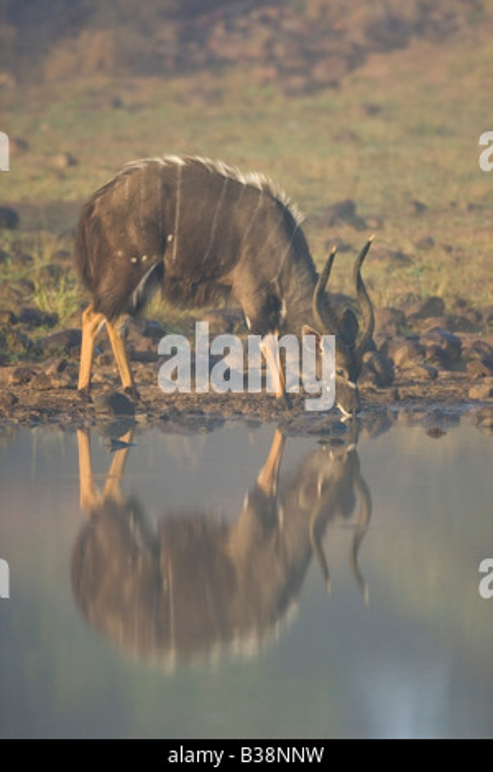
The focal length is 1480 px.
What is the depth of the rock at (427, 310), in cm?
1189.1
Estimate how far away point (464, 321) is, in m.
11.742
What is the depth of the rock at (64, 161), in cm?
1981.2
